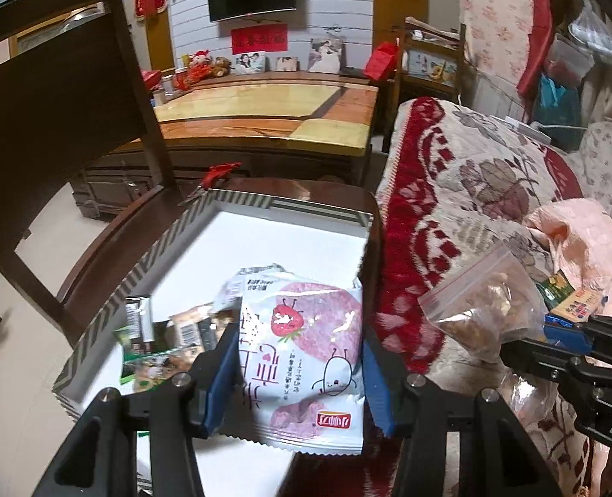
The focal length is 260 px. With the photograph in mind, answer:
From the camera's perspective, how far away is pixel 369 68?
4.079 ft

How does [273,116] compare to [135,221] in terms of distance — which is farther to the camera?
[273,116]

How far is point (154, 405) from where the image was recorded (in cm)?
5.7

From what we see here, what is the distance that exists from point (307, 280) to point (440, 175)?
0.434 metres

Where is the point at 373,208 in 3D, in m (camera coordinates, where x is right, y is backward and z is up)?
(0.095, -0.361, 0.057)

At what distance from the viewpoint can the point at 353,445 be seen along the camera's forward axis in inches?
3.04

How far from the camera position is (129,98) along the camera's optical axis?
298 millimetres

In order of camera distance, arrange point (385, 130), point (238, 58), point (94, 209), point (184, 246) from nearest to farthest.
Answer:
point (184, 246)
point (94, 209)
point (385, 130)
point (238, 58)

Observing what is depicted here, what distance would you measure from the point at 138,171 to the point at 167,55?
1.936 meters

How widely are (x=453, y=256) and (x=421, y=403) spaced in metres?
0.290

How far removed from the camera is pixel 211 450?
0.147 metres

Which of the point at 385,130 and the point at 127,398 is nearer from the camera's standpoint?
the point at 127,398

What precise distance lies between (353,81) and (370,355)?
163.0cm

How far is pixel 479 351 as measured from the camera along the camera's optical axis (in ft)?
0.348

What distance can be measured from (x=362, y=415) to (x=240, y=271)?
0.714ft

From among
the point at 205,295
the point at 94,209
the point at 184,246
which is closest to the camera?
the point at 205,295

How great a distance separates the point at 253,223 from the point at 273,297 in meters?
0.242

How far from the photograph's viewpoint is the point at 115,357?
0.196 meters

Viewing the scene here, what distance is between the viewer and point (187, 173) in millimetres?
680

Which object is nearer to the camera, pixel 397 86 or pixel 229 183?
pixel 229 183

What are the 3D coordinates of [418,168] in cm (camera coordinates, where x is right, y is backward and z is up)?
(21.2, -44.8, 15.3)

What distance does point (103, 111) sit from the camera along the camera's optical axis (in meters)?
0.264

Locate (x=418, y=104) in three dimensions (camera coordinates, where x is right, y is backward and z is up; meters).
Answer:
(0.268, -0.516, 0.344)
